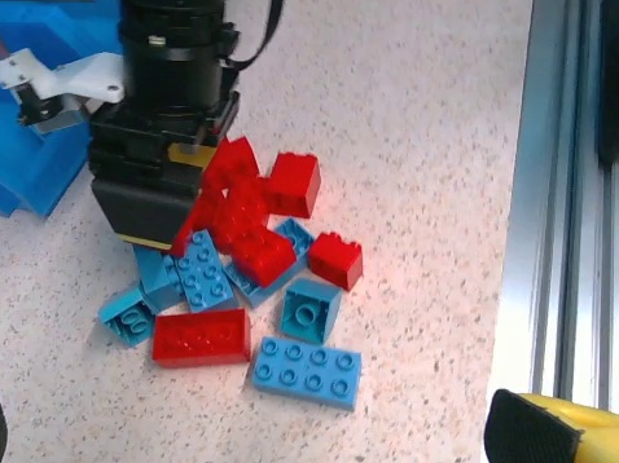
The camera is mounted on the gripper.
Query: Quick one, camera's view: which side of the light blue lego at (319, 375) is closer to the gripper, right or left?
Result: left
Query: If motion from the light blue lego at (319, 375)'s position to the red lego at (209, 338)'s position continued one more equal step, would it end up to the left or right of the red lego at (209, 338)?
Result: left
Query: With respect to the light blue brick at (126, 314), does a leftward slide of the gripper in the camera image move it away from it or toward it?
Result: toward it
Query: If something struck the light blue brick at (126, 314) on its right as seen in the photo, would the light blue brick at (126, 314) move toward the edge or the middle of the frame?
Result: the edge
